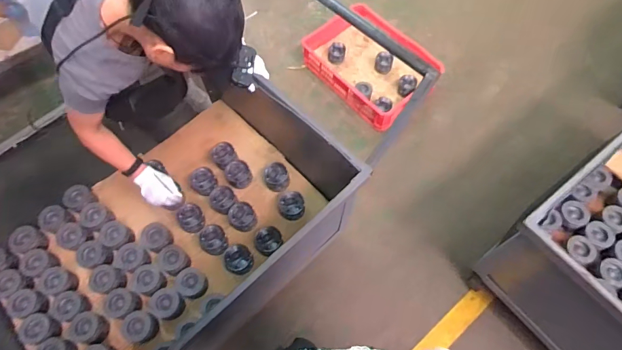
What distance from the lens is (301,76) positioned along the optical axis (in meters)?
2.09

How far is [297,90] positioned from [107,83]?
128.5cm

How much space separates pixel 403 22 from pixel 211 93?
1.41m

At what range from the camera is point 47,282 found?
1158 millimetres

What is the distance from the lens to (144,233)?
124.1 centimetres

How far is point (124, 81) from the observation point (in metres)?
0.90

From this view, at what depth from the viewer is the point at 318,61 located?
194.7 cm

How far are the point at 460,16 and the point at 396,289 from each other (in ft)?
5.80

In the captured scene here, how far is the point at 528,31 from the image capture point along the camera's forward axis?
2.27 meters

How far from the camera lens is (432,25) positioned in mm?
2376

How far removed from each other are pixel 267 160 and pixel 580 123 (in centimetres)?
152.4

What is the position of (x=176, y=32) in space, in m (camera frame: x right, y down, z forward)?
(-0.246, -0.259, 0.704)

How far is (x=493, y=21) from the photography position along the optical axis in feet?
7.62

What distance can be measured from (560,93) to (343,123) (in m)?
1.14

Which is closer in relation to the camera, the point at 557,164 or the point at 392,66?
the point at 557,164

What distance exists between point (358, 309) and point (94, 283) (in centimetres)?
92.7

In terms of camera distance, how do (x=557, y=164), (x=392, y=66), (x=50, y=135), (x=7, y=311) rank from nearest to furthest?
(x=7, y=311) < (x=50, y=135) < (x=557, y=164) < (x=392, y=66)

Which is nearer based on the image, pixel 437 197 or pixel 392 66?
pixel 437 197

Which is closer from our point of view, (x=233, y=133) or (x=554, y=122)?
(x=233, y=133)

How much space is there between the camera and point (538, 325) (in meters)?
1.29

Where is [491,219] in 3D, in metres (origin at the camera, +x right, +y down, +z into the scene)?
(0.721, 0.177, 1.538)

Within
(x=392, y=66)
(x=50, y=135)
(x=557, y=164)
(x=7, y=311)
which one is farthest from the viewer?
(x=392, y=66)

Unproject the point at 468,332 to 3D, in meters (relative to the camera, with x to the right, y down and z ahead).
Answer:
(0.606, 0.608, 1.488)
